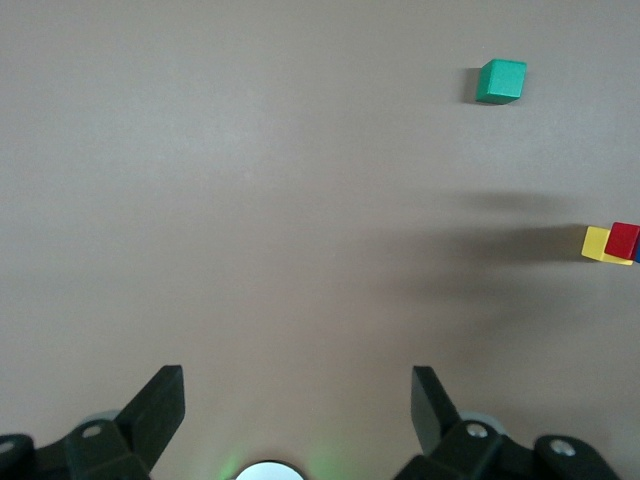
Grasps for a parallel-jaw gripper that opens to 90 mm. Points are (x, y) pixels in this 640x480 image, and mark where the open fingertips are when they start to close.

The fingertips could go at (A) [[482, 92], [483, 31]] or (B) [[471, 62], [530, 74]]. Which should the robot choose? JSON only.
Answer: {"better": "B", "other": "finger_hits_object"}

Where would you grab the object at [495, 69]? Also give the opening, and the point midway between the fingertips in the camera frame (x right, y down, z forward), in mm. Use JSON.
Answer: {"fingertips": [[481, 110], [514, 56]], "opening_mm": 88, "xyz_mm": [263, -241, 578]}

